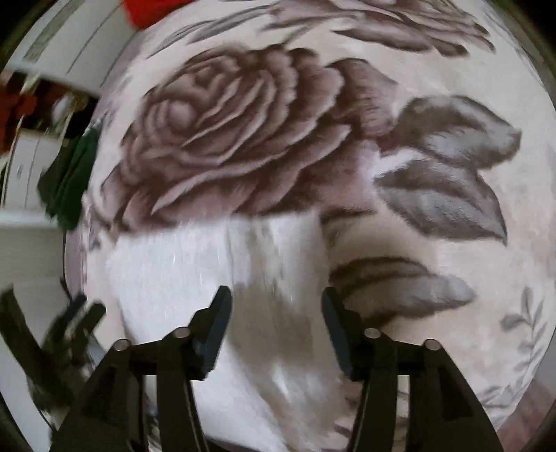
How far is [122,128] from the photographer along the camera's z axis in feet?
0.736

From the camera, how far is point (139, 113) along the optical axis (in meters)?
0.215

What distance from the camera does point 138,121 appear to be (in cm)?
21.5

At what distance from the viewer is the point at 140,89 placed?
21.6 cm
